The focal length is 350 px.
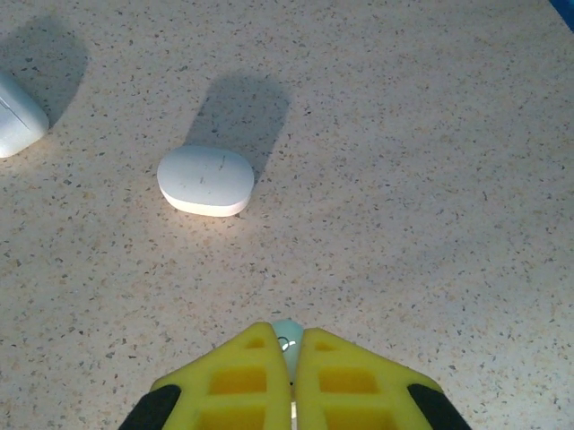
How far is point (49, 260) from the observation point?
0.208m

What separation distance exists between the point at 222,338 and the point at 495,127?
0.913ft

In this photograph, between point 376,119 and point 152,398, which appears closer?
point 152,398

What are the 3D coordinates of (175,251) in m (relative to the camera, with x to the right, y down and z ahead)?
(-0.071, 0.021, 0.221)

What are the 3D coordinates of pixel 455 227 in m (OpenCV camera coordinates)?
(0.123, 0.007, 0.257)

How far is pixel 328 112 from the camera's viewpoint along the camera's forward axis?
0.910ft

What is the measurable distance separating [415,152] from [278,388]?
9.88 inches

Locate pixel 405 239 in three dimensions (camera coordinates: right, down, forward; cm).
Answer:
(8.3, 1.5, 24.8)

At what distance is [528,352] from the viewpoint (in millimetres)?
232

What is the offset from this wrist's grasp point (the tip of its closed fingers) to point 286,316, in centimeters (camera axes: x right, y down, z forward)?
(-0.2, 2.6, 12.4)

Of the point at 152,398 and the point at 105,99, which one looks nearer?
the point at 152,398

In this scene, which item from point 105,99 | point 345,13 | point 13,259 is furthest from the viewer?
point 345,13

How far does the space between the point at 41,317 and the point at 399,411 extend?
0.698ft

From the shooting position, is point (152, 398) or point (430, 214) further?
point (430, 214)

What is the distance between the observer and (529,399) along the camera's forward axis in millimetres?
221

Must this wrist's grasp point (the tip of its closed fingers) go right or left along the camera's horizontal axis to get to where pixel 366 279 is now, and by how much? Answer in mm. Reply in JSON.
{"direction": "right", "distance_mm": 51}

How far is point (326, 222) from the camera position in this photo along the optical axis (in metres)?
0.244

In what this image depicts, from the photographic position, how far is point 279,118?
26.8 cm

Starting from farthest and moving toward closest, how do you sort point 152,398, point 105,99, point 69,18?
point 69,18 → point 105,99 → point 152,398

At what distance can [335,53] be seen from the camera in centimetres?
30.0

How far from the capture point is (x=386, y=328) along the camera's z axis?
224mm

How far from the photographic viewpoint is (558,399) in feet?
0.733

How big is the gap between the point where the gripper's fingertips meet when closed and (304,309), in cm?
13.0

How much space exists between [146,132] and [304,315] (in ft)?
0.547

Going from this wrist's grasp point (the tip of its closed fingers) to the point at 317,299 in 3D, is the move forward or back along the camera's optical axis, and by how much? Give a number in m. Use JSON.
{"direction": "forward", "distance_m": 0.131}

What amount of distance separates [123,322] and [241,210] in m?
0.098

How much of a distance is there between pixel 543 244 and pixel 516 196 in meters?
0.041
